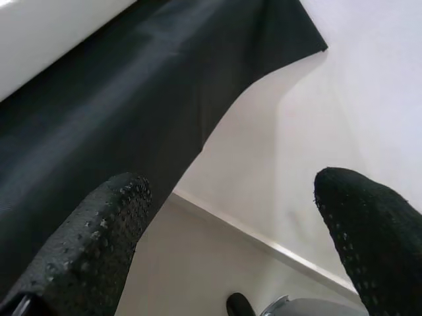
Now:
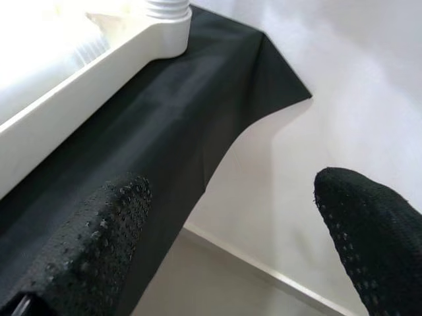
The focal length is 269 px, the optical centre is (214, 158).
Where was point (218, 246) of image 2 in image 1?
[215, 216]
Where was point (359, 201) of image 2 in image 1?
on the gripper
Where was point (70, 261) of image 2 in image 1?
on the gripper
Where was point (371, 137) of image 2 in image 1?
[390, 96]
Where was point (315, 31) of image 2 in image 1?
out of view
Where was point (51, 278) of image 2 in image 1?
on the gripper
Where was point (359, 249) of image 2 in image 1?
on the gripper
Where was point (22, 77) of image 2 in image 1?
out of view
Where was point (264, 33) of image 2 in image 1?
out of view
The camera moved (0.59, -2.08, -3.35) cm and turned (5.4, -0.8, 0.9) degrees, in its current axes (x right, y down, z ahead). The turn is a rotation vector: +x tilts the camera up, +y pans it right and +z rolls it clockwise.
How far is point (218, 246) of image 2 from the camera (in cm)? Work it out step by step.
In image 1: (215, 216)
Lens distortion: small
Without the rotation = (215, 216) rotated by (-5.4, 0.8, -0.9) degrees = (220, 243)
Parallax in y = 243 - 246 = -3 px, too small to triangulate
Estimated depth: about 84.3 cm
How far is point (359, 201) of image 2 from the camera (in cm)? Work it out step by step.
In image 1: it moves with the camera, so can't triangulate
Estimated depth: about 7.5 cm
